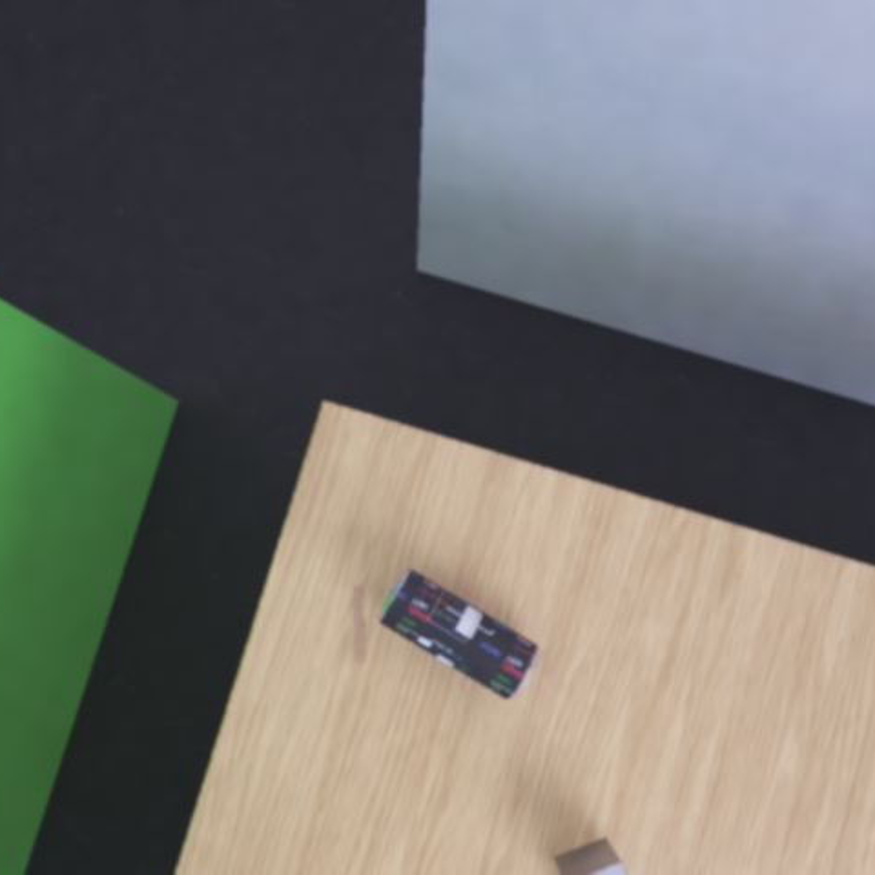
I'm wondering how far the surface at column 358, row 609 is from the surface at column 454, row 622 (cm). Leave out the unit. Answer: 9.5
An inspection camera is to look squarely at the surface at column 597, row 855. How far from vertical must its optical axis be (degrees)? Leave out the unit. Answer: 90
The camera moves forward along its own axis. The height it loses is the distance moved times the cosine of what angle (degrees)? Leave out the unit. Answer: 6
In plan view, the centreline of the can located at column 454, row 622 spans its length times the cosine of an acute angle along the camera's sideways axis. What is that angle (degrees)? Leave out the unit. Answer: 31
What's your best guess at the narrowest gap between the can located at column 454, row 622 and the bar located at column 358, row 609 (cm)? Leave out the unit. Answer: 1.6
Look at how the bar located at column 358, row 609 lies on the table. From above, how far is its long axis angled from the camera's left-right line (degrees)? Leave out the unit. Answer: 88
